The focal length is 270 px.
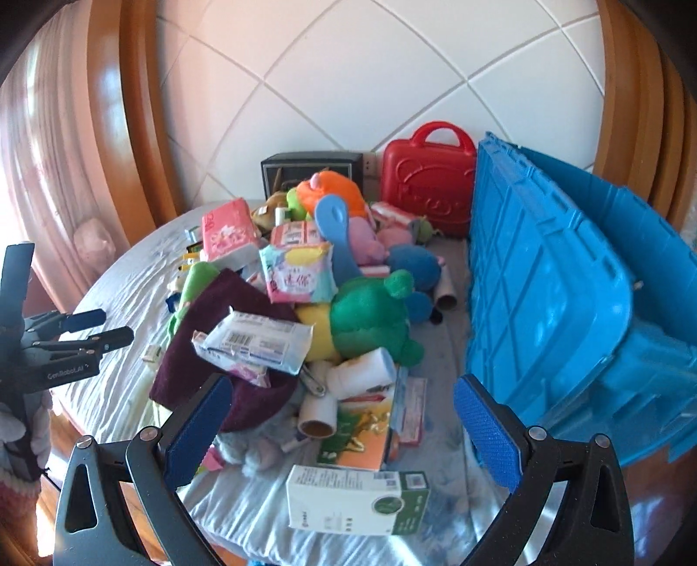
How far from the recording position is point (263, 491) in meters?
0.250

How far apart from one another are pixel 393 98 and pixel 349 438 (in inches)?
30.42

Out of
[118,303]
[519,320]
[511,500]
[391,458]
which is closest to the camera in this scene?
[511,500]

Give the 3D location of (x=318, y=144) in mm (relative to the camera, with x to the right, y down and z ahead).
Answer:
(-78, -463, 717)

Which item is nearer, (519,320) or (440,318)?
(519,320)

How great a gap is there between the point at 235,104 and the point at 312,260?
74.8 centimetres

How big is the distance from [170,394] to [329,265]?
25.8cm

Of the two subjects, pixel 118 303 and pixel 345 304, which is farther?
pixel 118 303

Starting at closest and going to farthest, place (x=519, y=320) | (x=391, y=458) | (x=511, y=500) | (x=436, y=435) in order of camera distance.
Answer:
(x=511, y=500) < (x=519, y=320) < (x=391, y=458) < (x=436, y=435)

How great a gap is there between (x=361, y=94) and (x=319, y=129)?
0.165 meters

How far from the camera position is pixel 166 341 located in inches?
16.32

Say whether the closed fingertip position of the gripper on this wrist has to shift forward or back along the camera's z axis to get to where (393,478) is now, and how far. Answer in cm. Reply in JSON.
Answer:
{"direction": "forward", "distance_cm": 9.0}

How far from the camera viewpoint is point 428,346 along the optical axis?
0.408m

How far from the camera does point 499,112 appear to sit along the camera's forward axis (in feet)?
1.673

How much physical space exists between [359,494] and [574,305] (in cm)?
23.1

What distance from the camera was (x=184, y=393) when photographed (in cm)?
26.8

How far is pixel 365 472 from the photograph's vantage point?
23.0 cm

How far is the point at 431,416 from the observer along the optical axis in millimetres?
322

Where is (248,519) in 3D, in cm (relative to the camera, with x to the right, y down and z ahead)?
(-11.4, 26.3, 22.2)

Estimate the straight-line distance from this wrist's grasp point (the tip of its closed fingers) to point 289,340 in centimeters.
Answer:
16.3

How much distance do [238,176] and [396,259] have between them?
0.714 meters

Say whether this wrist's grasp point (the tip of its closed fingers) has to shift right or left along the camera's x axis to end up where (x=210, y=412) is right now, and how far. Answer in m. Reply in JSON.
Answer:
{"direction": "left", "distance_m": 0.051}

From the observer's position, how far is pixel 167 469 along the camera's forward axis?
5.2 cm

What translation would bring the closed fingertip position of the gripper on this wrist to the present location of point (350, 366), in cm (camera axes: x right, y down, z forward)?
(0.7, 4.4, 17.8)

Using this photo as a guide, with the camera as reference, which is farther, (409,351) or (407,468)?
(409,351)

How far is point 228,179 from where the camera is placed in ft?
2.809

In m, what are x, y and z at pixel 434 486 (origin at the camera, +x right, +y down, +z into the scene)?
(0.109, 0.229, 0.253)
